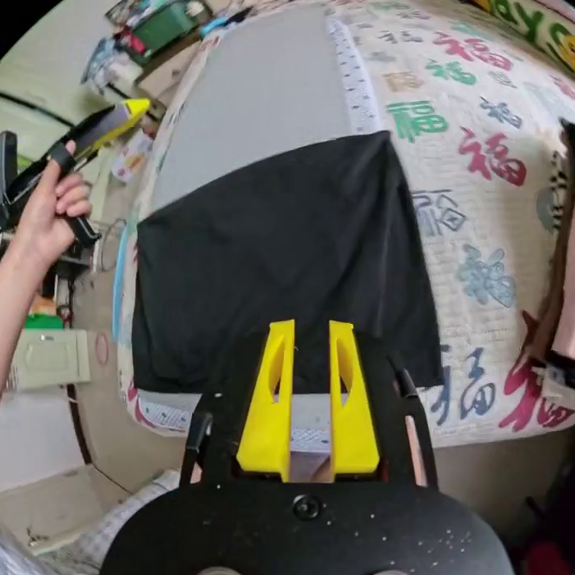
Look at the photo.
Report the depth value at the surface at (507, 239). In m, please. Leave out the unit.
0.29
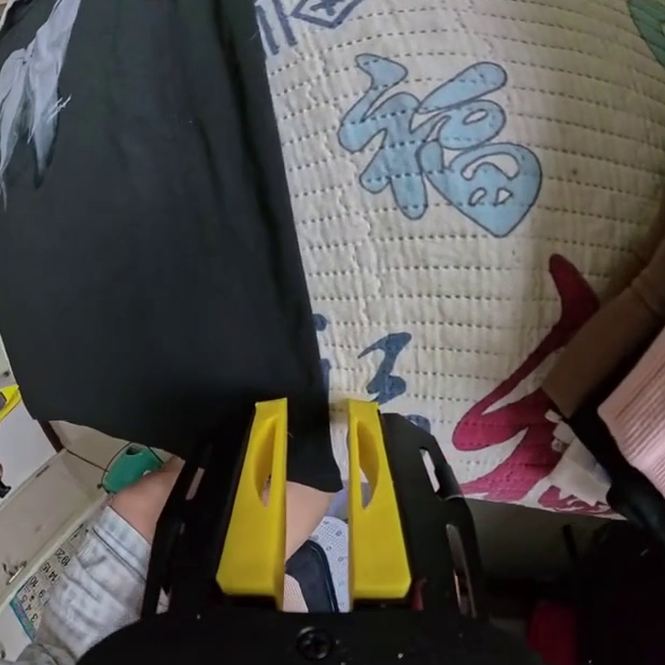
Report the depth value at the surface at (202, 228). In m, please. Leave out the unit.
0.21
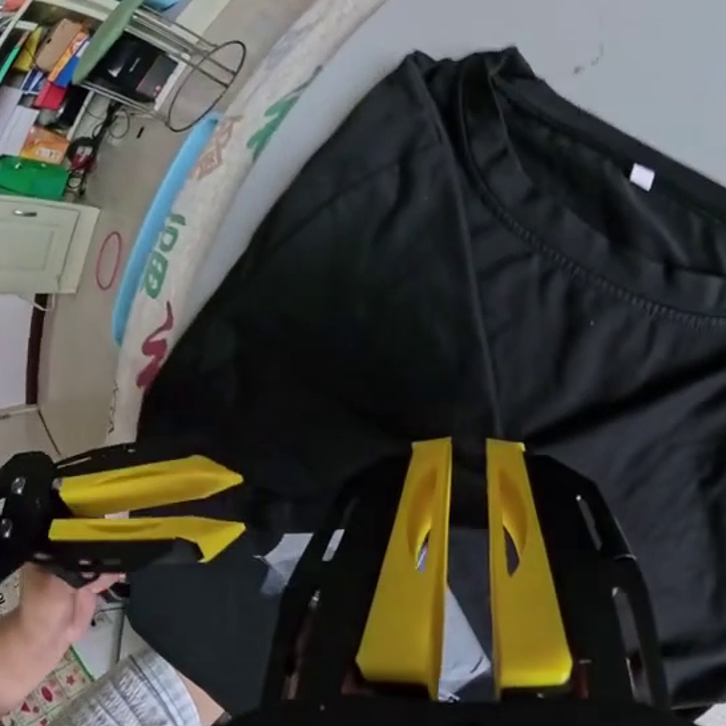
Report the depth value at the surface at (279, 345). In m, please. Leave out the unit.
0.33
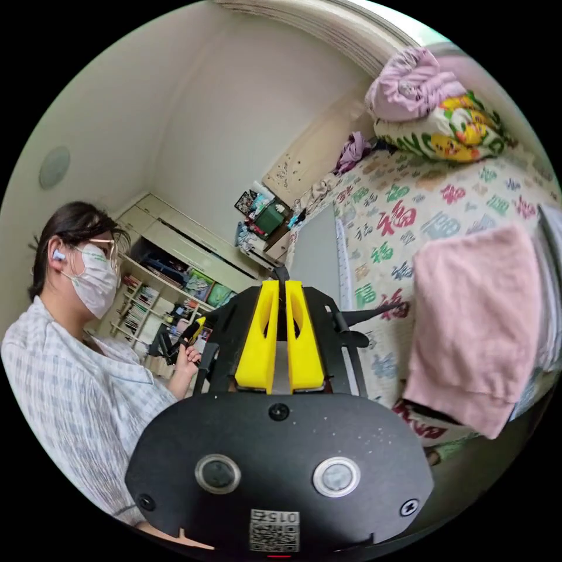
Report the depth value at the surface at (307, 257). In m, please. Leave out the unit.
1.50
